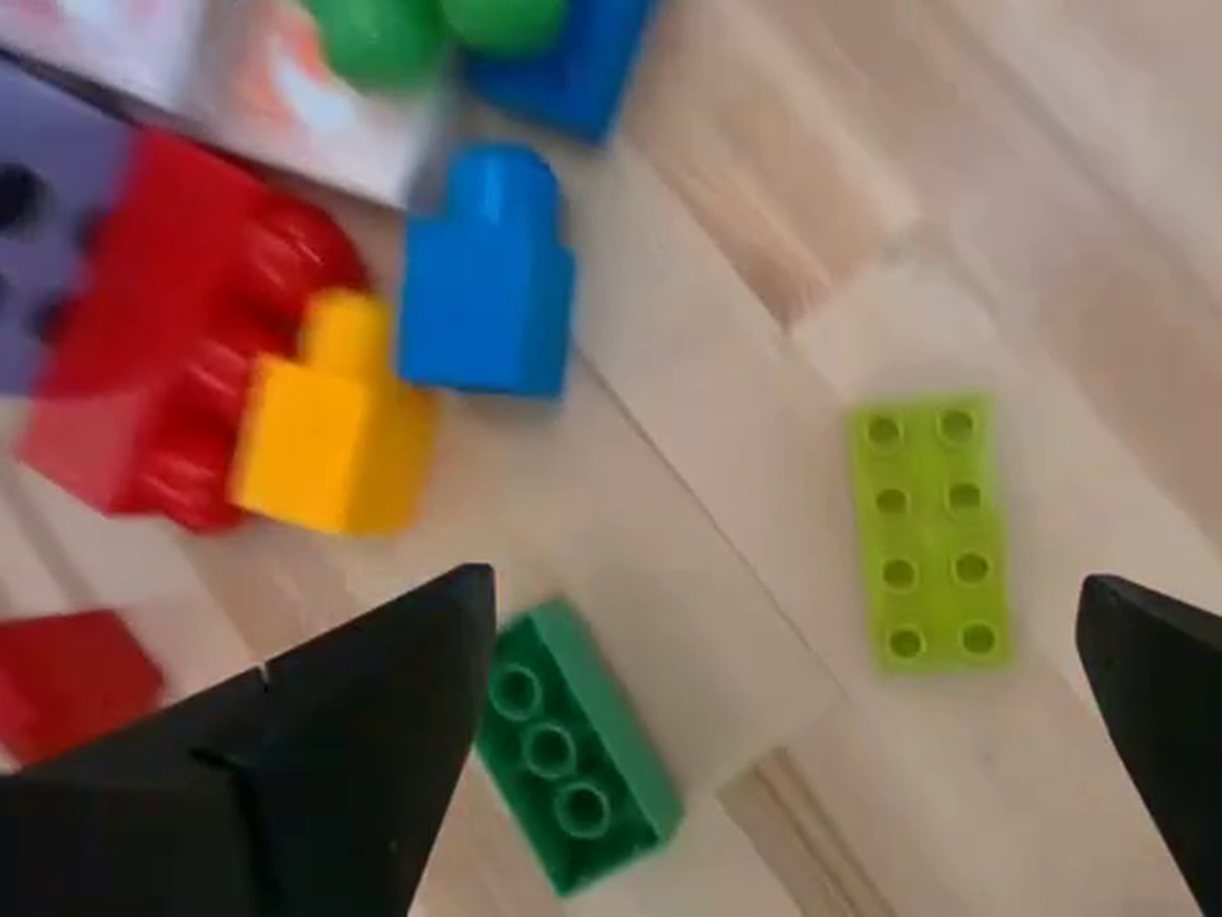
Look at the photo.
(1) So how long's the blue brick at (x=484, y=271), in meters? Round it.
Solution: It measures roughly 0.06 m.
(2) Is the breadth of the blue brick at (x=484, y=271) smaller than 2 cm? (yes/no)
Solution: No.
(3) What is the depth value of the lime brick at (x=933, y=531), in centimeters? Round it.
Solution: Somewhere near 19 cm.
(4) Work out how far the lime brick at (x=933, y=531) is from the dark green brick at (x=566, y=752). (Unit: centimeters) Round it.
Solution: It comes to 10 cm.
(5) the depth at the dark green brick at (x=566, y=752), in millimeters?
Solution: 197 mm or so.
